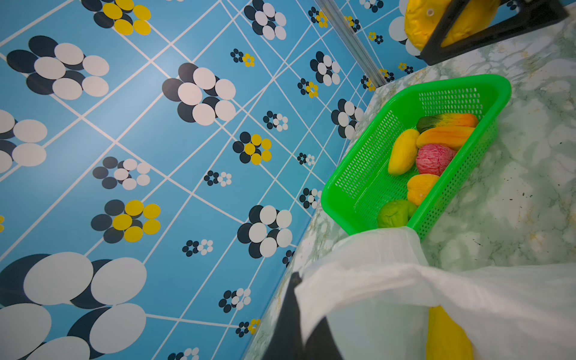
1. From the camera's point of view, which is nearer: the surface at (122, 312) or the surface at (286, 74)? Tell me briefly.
The surface at (122, 312) is closer.
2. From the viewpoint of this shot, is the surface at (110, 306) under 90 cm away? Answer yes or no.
Yes.
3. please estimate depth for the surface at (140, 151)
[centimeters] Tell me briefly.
The surface at (140, 151) sits about 46.7 cm away.
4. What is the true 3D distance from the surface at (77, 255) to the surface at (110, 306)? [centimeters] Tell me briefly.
12.2 cm
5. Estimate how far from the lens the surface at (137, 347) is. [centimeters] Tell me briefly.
Around 45.3 cm.
